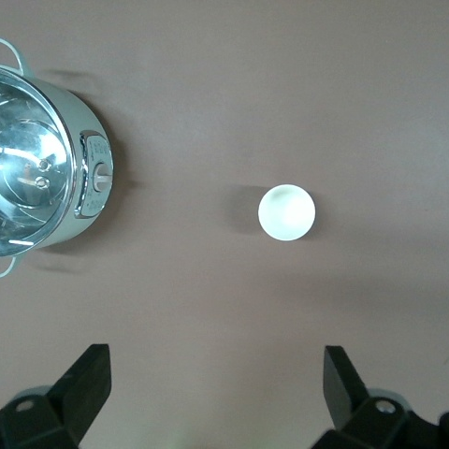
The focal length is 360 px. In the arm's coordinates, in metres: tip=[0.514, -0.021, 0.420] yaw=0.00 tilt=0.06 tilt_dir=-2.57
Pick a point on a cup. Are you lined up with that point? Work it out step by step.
Cup: at (287, 212)
Where the gripper would land: (247, 235)
Offset right in the picture: about 0.059 m
Offset up in the picture: about 0.041 m
Picture right, in the arm's axes = (cos(yaw), sin(yaw)) = (cos(0.00), sin(0.00)) = (1.000, 0.000)
Picture up, in the arm's axes = (-sin(yaw), cos(yaw)) = (0.000, 1.000)
Move = offset right * picture right + offset up * picture up = 0.059 * (1.000, 0.000) + 0.041 * (0.000, 1.000) = (0.059, 0.041) m
New position = tip + move = (0.514, -0.021) + (0.059, 0.041) = (0.573, 0.020) m
Distance to move = sqrt(0.059^2 + 0.041^2) = 0.072 m
Lined up (within 0.02 m)? 0.072 >= 0.02, so no
